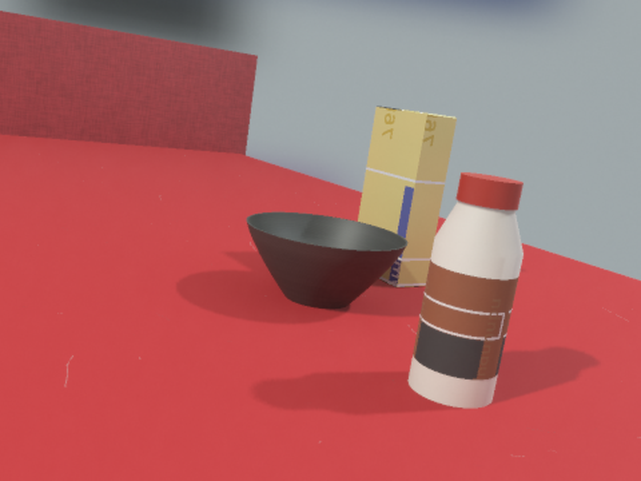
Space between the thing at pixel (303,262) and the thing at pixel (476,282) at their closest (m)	0.069 m
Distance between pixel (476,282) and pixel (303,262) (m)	0.134 m
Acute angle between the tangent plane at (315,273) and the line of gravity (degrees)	34°
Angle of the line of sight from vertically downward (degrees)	78°
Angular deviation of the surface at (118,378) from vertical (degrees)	90°
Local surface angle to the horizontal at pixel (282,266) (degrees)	56°
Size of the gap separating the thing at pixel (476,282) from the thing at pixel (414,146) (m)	0.166 m
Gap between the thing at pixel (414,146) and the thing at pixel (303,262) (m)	0.030 m
